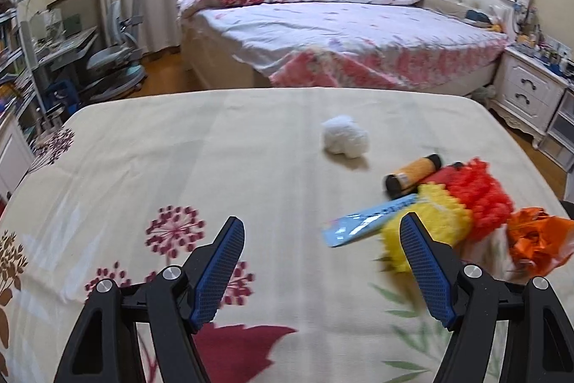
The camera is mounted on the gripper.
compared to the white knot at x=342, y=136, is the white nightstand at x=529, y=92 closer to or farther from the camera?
Farther
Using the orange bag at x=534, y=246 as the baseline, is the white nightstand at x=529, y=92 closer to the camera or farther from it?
Farther
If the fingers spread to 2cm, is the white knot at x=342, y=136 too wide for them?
Yes
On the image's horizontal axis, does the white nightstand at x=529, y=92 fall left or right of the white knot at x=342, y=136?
Right
